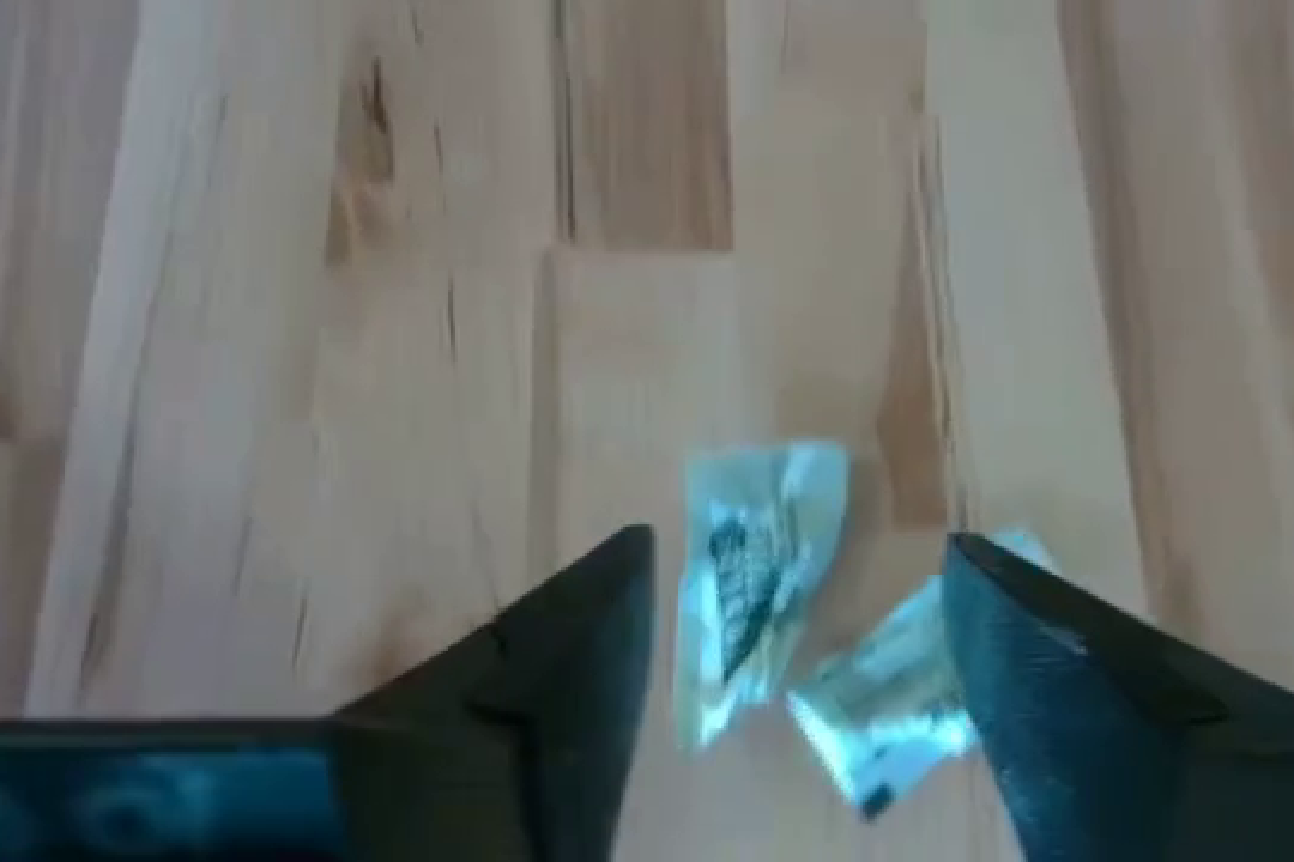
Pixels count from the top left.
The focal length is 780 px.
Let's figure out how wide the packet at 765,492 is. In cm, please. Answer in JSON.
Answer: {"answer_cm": 2.6}
